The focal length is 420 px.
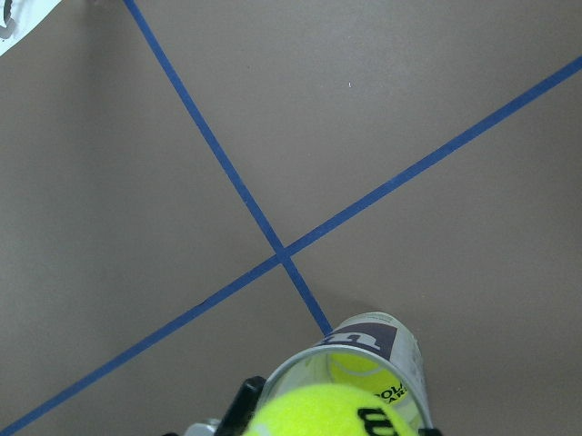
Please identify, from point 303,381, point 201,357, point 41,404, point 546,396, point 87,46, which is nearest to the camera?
point 303,381

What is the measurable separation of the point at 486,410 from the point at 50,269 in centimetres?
45.6

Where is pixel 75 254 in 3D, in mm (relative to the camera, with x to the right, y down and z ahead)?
(-235, 42, 458)

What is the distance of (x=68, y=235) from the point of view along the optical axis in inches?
18.22

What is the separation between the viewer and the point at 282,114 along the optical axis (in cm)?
42.2

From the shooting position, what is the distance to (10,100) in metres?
0.504

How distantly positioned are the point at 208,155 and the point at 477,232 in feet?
0.885

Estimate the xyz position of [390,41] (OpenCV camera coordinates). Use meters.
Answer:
(0.096, -0.170, 0.406)

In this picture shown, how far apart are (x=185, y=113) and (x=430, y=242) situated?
0.283 meters

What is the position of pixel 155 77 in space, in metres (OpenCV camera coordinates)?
(-0.149, -0.153, 0.461)

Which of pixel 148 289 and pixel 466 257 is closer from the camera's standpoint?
pixel 466 257

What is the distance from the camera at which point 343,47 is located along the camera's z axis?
416 mm

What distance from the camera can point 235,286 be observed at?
0.412 metres

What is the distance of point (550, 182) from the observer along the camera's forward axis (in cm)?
35.9

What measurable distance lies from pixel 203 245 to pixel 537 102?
338mm

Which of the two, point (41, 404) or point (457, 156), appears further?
point (41, 404)

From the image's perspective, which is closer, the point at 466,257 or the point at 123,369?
the point at 466,257

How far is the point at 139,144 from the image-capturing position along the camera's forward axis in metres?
0.456

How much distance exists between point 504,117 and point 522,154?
0.122ft

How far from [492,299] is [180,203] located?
309 mm

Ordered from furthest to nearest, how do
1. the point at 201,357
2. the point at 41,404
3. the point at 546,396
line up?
the point at 41,404 > the point at 201,357 > the point at 546,396

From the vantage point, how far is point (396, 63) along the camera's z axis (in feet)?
1.318

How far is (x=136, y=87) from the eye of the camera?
46.5 cm
